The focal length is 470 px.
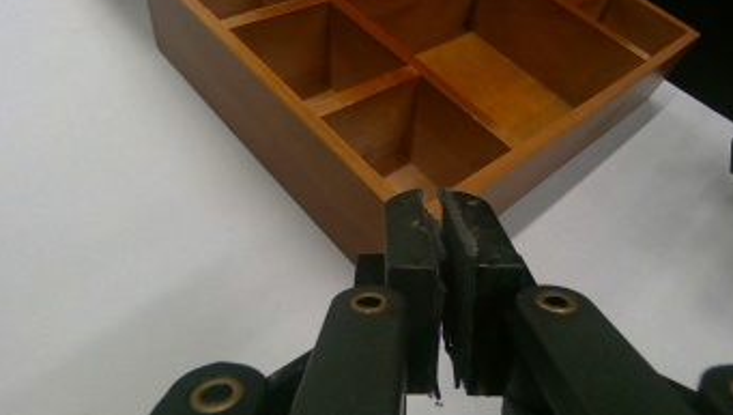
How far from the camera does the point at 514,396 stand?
7.6 cm

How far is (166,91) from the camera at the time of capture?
0.816 feet

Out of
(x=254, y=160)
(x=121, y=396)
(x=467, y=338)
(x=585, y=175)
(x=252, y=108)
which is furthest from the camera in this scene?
(x=585, y=175)

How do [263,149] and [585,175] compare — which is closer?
[263,149]

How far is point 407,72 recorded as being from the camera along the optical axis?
8.14 inches

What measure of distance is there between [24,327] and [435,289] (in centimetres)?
16.0

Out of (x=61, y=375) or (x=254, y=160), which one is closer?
(x=61, y=375)

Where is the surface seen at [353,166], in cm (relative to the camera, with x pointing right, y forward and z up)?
(-0.4, 16.7, 1.4)

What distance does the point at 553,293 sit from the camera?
0.243ft

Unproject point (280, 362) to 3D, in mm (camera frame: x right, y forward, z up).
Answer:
(-32, 172, -57)

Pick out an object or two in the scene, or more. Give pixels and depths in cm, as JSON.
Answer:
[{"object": "box", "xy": [282, 149], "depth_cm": 20.3}]

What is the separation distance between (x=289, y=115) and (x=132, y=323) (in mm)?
97

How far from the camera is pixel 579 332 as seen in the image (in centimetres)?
6.4

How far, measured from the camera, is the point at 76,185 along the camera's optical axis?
8.10 inches

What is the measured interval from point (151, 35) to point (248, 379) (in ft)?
0.875

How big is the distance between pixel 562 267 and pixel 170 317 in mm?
173

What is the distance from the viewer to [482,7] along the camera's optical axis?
315 mm

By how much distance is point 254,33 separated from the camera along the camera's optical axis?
0.216 metres
